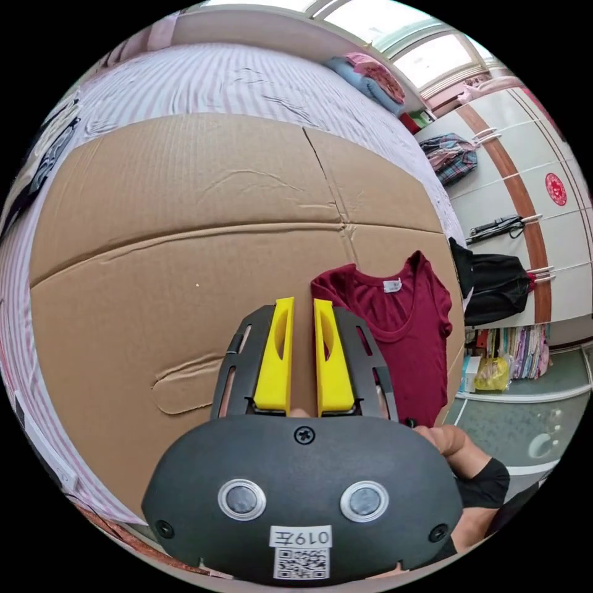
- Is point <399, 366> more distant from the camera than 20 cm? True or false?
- True.
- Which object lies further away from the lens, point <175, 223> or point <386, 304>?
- Point <386, 304> is farther.
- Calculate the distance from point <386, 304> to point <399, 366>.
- roughly 16.5 cm
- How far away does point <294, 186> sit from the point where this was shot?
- I'd estimate 29.6 cm.
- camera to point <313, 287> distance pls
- Close to 27.8 cm.
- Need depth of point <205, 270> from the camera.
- Maybe 21.3 cm.
